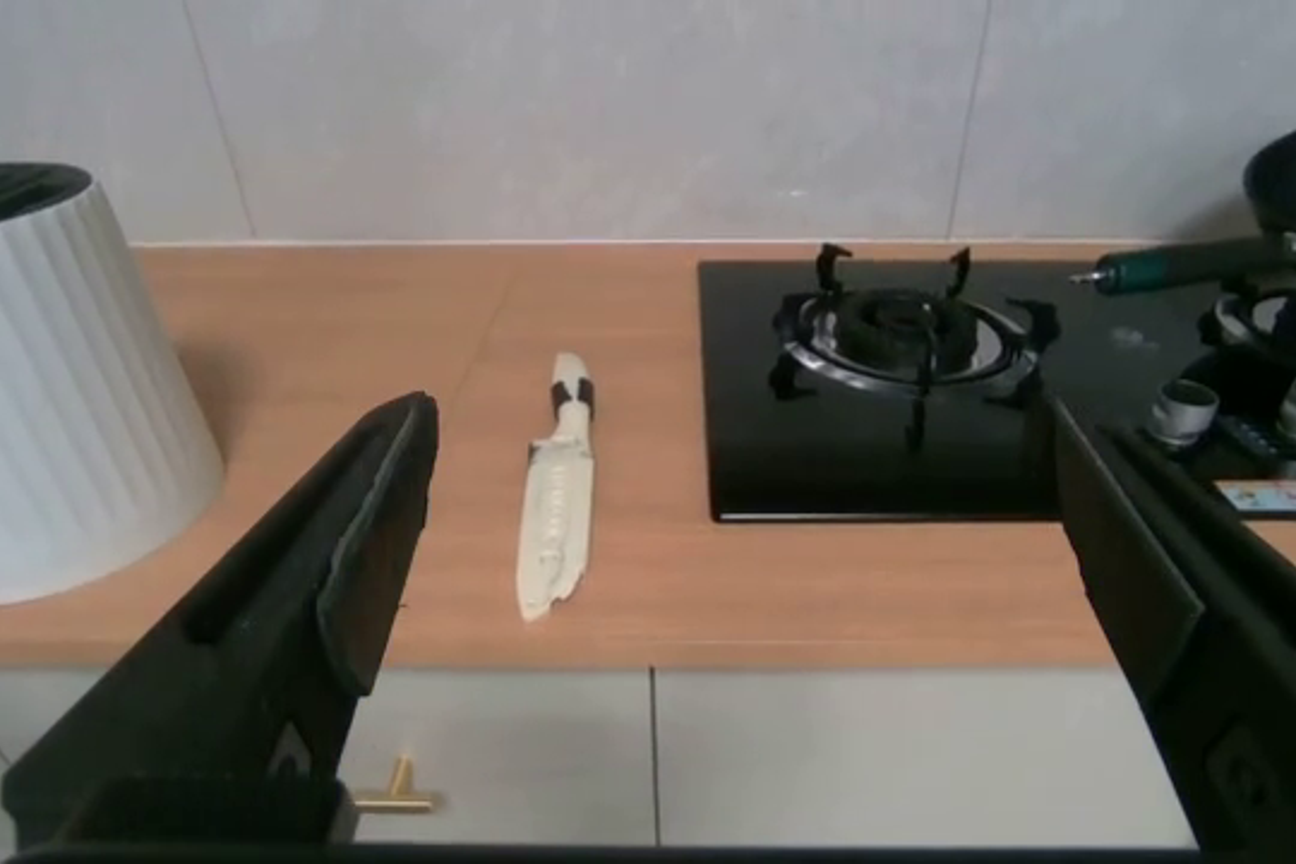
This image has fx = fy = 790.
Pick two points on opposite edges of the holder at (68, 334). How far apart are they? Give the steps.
Physical size ≈ 24.0 cm
Edge pixels: (68, 166), (68, 589)
Apparent size = 589 - 166 = 423 px
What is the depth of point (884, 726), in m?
0.473
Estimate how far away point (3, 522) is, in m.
0.405
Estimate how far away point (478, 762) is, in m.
0.486
